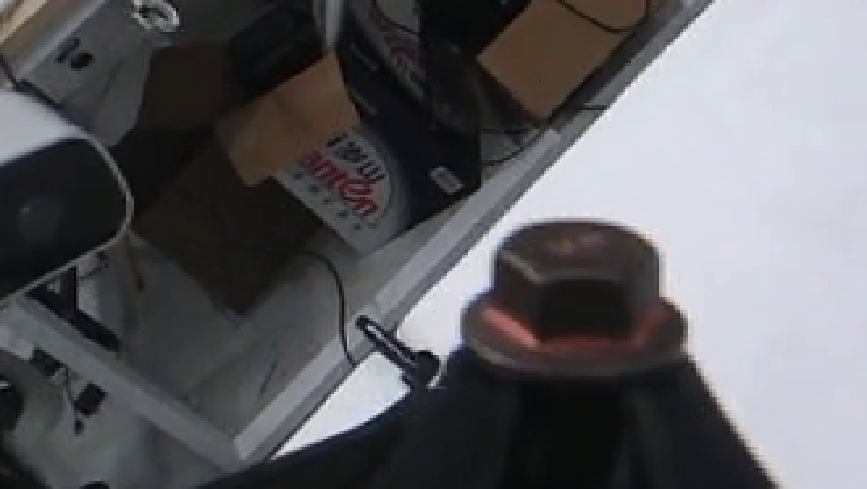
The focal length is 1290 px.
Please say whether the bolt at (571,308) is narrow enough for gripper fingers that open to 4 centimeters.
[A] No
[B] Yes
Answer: B
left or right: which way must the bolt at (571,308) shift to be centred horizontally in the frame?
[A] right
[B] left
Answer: B
